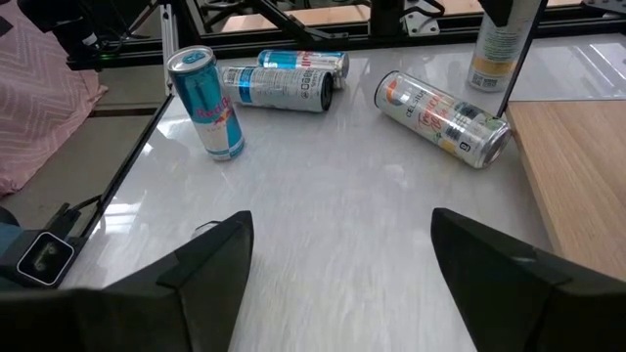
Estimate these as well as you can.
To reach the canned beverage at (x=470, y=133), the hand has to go right.
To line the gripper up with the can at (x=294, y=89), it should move 34mm left and 12mm up.
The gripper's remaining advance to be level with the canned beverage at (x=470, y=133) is 228mm.
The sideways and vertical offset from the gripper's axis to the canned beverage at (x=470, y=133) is 156mm right and 21mm down.
